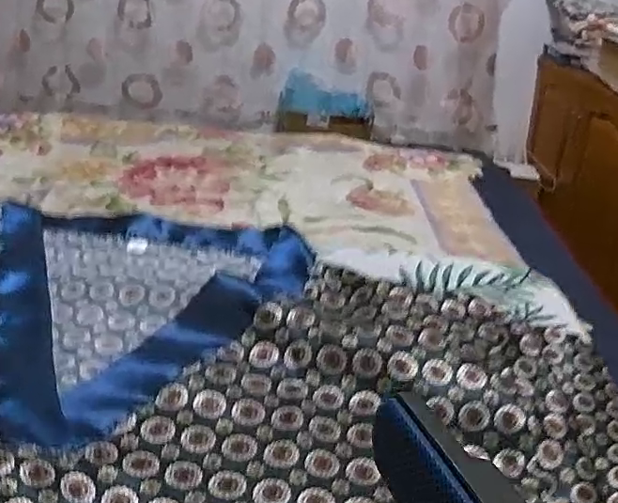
- How far off is the surface at x=368, y=234 from whoever took this picture in feet?
= 3.6
- Between the surface at x=177, y=436 and the surface at x=368, y=234, what's the distance in feet?
= 2.8
- Please compare the surface at x=603, y=89 and the surface at x=524, y=143 and say which is nearer to the camera.
= surface at x=603, y=89
- whats closer to the camera the surface at x=441, y=497 or the surface at x=270, y=29
= surface at x=441, y=497
- By how much does the camera's distance to the surface at x=69, y=27 exceed its distance to the surface at x=177, y=436 in feet?
= 5.5
